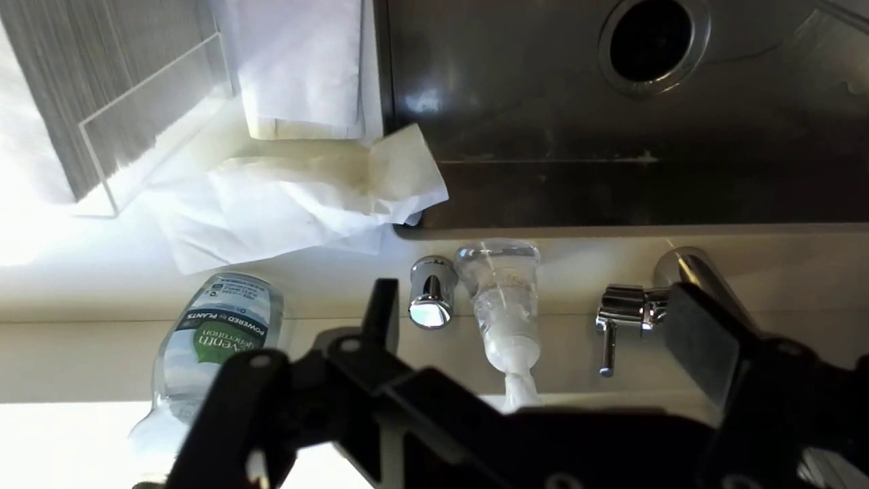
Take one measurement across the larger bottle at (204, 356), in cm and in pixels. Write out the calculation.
True size ≈ 17.6 cm
Opposite edges: (130, 447), (266, 282)
Apparent size = √((266 − 130)² + (447 − 282)²) = 214 px
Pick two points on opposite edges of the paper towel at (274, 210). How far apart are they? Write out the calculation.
True size ≈ 22.8 cm
Opposite edges: (163, 231), (443, 179)
Apparent size = √((443 − 163)² + (231 − 179)²) = 285 px
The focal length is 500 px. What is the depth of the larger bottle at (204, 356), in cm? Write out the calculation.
Distance = focal length × true size ÷ apparent size = 500 × 17.6 ÷ 214 = 41.1 cm
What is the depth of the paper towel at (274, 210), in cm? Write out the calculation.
Distance = focal length × true size ÷ apparent size = 500 × 22.8 ÷ 285 = 40.0 cm
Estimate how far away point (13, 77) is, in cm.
20.3
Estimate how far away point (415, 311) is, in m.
0.44
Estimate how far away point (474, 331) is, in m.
0.51
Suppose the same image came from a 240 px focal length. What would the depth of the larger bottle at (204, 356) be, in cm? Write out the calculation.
Distance = focal length × true size ÷ apparent size = 240 × 17.6 ÷ 214 = 19.7 cm
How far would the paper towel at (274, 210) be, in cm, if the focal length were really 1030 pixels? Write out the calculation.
Distance = focal length × true size ÷ apparent size = 1030 × 22.8 ÷ 285 = 82.4 cm
